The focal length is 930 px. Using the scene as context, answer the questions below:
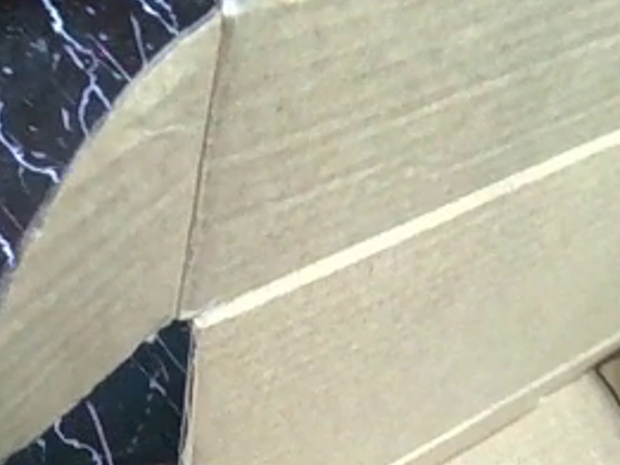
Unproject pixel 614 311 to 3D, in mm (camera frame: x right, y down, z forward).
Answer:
(73, 20, 235)

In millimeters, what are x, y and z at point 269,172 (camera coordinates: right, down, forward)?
(-5, -7, 111)

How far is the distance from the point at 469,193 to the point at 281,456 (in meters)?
0.061

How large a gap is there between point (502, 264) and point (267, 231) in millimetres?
66

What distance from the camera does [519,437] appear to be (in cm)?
28.6

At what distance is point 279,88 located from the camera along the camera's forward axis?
0.333 feet

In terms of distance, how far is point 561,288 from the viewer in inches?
7.82

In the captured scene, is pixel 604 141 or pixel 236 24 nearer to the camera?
pixel 236 24

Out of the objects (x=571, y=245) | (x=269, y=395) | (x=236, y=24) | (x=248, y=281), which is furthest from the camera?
(x=571, y=245)

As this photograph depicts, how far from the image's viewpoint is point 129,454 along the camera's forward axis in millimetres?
253

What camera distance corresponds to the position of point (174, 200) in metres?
0.103

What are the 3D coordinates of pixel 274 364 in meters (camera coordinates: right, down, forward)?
(-0.006, 0.021, 0.144)

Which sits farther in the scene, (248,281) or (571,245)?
(571,245)

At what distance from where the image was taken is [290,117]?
10.6 centimetres

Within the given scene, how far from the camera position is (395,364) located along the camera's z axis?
6.84 inches

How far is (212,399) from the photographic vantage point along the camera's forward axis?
5.48 inches

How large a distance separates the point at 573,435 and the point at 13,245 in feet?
0.593

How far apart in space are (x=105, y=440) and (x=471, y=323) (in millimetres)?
120

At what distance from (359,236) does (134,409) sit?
0.147 meters

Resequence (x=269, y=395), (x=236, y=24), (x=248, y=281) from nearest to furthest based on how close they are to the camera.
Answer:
(x=236, y=24), (x=248, y=281), (x=269, y=395)

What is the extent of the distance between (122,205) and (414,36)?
0.038 metres

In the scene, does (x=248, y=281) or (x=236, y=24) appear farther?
(x=248, y=281)

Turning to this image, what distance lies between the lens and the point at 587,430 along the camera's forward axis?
0.293 m
